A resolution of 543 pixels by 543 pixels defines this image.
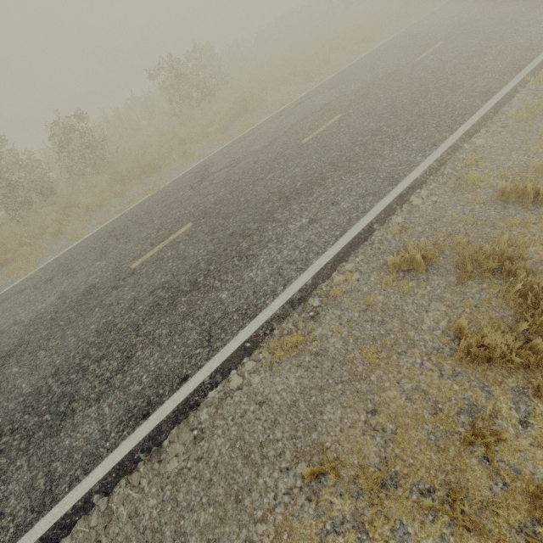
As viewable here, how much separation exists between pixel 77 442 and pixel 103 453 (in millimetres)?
538

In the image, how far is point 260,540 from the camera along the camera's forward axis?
2.75 metres

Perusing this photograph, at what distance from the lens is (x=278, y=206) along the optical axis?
6.22 m

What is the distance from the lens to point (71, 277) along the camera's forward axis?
275 inches

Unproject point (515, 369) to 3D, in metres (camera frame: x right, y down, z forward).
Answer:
(2.54, 1.02, 2.83)

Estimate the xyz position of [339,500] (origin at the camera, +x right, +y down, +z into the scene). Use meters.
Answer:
(0.70, 2.33, 2.76)

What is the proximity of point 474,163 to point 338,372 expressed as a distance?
5.12 m

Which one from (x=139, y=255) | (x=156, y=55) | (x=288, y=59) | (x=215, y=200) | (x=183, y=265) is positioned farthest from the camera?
(x=156, y=55)

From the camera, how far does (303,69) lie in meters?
13.6

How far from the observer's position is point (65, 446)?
3891mm

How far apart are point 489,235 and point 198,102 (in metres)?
16.8

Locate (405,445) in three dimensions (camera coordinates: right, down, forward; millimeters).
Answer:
(1424, 1849, 2893)

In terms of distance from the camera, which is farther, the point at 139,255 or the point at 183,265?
the point at 139,255

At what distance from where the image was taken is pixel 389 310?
3971mm

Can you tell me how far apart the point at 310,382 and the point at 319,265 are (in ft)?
6.45

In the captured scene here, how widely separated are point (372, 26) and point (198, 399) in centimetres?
2139

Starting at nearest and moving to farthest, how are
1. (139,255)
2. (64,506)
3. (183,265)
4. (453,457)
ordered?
(453,457) < (64,506) < (183,265) < (139,255)

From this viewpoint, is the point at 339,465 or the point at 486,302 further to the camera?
the point at 486,302

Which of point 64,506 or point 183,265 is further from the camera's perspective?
point 183,265

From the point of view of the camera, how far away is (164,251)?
6.41 metres

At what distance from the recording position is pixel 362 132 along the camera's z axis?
7.33 meters

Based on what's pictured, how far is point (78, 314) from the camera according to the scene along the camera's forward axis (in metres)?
5.79

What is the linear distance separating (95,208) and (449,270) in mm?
11458
